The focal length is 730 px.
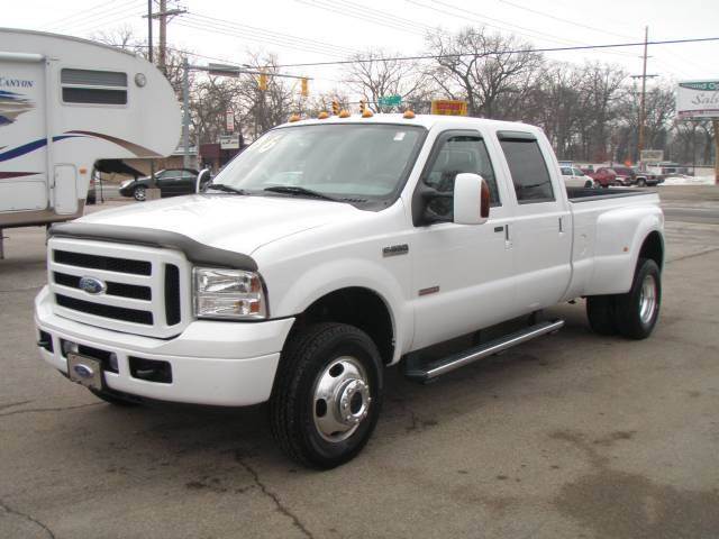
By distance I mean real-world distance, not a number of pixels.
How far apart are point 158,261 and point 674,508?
110 inches

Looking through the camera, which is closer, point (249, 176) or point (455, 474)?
point (455, 474)

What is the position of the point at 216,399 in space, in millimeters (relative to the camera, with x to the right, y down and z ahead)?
(-682, 618, 3490)

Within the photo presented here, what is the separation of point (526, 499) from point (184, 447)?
1982 millimetres

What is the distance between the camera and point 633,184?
171 ft

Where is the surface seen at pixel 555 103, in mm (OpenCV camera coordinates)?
(20829, -17606, 77875)

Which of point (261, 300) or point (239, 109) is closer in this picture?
point (261, 300)

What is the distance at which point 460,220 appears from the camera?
4375 mm

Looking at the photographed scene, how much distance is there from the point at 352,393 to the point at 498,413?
143 cm

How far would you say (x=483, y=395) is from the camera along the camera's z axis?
536cm

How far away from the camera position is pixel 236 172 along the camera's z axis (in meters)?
5.29

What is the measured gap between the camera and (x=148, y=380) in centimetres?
359

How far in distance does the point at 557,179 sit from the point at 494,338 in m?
1.42

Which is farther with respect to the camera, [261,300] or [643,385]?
[643,385]

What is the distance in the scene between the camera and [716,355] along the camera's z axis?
21.5 feet

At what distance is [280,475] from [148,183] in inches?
1173

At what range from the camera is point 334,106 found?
18.7 ft

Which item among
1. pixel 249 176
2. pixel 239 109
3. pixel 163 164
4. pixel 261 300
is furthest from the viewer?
pixel 239 109

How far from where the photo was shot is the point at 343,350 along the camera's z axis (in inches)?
155

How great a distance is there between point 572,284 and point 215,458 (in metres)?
3.41

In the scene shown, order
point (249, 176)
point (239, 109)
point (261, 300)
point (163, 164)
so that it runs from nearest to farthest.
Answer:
point (261, 300) → point (249, 176) → point (163, 164) → point (239, 109)

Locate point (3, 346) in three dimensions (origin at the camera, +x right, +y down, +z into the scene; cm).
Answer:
(-321, 69, 661)

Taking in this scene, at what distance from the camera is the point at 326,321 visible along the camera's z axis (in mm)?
4156
